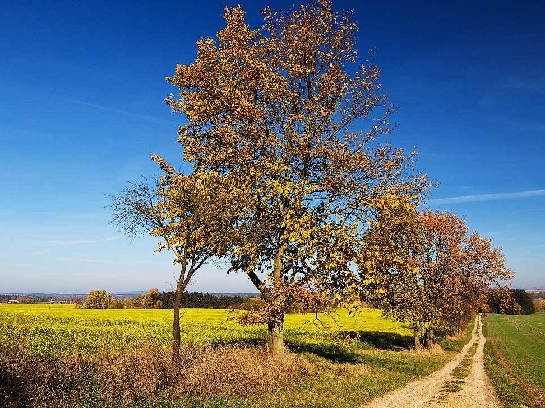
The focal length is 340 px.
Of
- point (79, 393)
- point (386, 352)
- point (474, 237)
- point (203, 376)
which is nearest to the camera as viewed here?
point (79, 393)

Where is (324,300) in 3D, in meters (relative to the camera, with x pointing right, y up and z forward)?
(1.80, -3.34, 11.70)

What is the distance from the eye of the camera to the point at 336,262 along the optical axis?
459 inches

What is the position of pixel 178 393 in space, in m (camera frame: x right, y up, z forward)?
(-2.41, -4.83, 8.53)

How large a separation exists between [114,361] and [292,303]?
601 centimetres

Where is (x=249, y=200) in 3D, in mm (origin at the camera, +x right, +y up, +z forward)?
(-805, 124, 11855)

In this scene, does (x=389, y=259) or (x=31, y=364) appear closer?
(x=31, y=364)

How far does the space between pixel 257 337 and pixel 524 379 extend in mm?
16425

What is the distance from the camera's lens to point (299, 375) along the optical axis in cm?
1192

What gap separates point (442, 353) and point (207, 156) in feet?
80.9

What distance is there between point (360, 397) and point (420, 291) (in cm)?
1721

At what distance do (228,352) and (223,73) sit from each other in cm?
1047

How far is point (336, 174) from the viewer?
1332 centimetres

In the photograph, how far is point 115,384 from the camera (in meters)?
8.16

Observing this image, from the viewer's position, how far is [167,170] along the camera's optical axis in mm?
11572

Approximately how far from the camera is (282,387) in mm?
10454

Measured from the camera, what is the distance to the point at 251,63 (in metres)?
12.8

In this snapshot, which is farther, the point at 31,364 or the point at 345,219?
the point at 345,219

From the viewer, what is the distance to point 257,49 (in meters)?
13.8

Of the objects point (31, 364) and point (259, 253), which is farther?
point (259, 253)

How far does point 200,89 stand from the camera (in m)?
13.3

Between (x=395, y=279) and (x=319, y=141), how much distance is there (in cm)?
1368

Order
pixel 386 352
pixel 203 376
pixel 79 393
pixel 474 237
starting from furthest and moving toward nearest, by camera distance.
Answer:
pixel 474 237 → pixel 386 352 → pixel 203 376 → pixel 79 393
